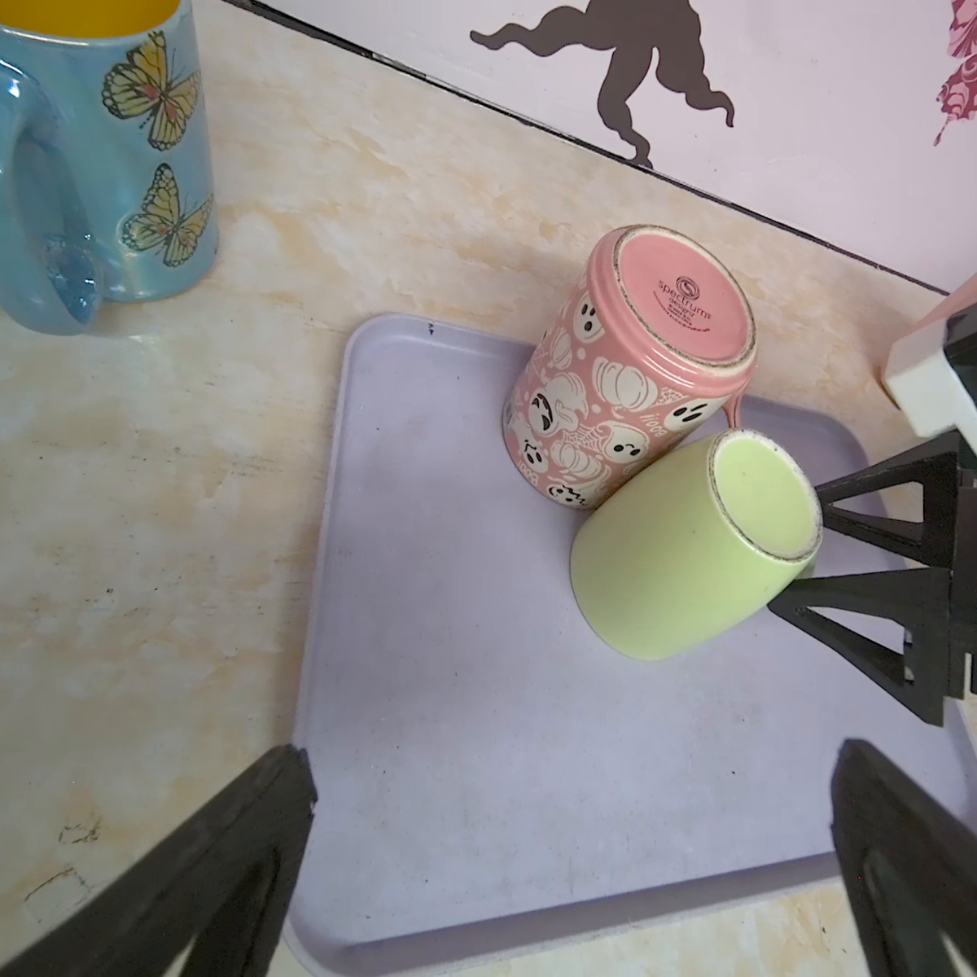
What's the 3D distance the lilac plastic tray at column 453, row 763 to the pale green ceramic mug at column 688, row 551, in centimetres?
12.5 centimetres.
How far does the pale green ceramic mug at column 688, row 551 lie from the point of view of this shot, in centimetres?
21.9 centimetres.
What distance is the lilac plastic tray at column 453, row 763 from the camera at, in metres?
0.222 metres.
